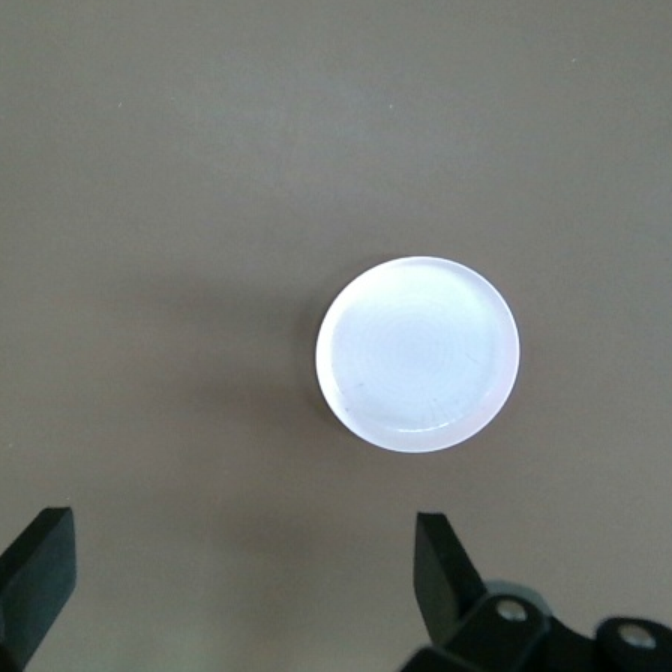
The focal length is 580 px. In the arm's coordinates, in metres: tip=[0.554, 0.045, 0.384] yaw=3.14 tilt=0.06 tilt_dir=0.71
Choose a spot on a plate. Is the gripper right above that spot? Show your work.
Plate: at (416, 350)
Going straight down, the gripper lands at: (292, 313)
Error right in the image ≈ 0.115 m
Error up in the image ≈ -0.036 m
Image right, in the arm's axes = (cos(yaw), sin(yaw)) = (cos(3.14), sin(3.14)) = (-1.000, 0.002)
Image up, in the arm's axes = (-sin(yaw), cos(yaw)) = (-0.002, -1.000)
Move = error right × image right + error up × image up = 0.115 × (-1.000, 0.002) + (-0.036) × (-0.002, -1.000) = (-0.115, 0.036) m
Target = tip + move = (0.554, 0.045) + (-0.115, 0.036) = (0.439, 0.081) m
Length of the move = √((-0.115)² + 0.036²) = 0.121 m
Lined up (within 0.02 m)? 0.121 ≥ 0.02, so no
